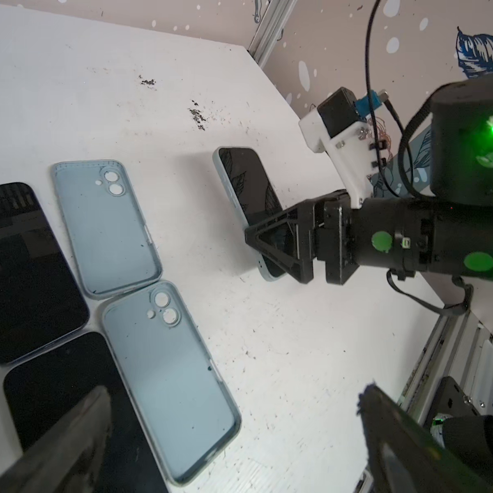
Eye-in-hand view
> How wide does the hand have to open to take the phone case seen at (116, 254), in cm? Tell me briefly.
Edge to edge, the phone case seen at (116, 254) spans 8 cm.
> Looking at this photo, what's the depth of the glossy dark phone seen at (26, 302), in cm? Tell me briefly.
The glossy dark phone seen at (26, 302) has a depth from the camera of 22 cm.
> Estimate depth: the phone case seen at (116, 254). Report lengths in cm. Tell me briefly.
The estimated depth of the phone case seen at (116, 254) from the camera is 28 cm.
